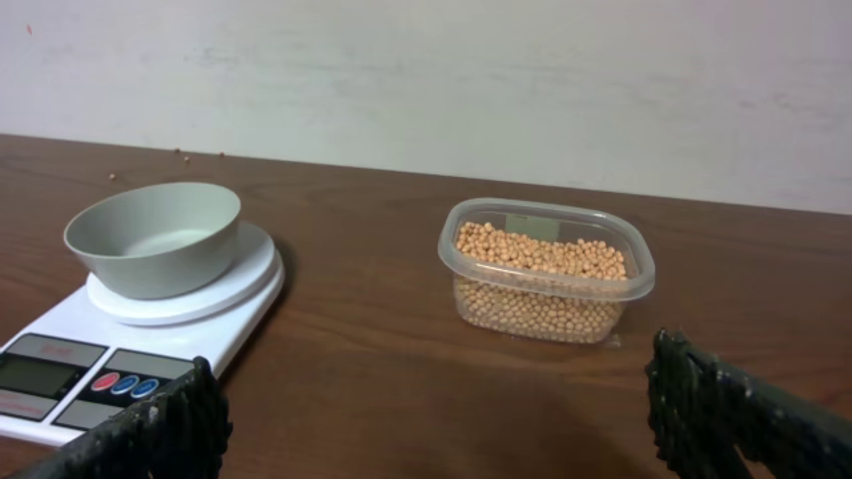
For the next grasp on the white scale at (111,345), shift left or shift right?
Left

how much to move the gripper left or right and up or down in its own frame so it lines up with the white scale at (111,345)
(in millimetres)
Left 218 millimetres; down 121 millimetres

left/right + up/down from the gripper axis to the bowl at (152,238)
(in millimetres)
Left 235 millimetres; down 84 millimetres

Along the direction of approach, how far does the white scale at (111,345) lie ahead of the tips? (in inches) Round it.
About 7 inches

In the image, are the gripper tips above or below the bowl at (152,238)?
Below

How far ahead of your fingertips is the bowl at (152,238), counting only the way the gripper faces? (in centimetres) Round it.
About 26 centimetres

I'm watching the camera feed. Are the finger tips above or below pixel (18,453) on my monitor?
Above

